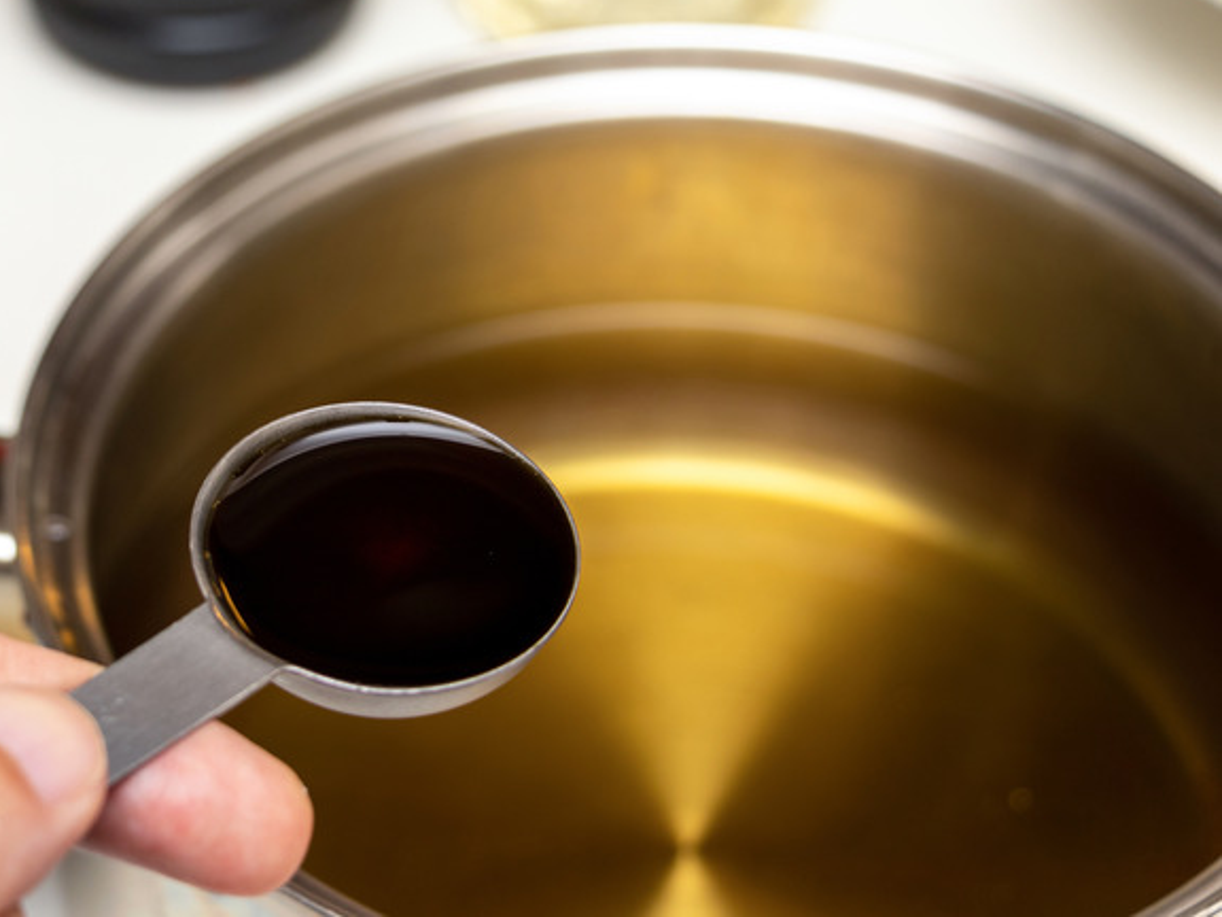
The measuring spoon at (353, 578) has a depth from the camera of 29.6 cm.
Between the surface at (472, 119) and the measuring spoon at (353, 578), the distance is 9.3 cm.
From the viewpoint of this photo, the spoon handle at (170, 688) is 25.7 cm away.
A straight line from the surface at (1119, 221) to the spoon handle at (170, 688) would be 16.6 cm long.
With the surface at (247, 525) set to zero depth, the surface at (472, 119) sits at 6.0 cm.
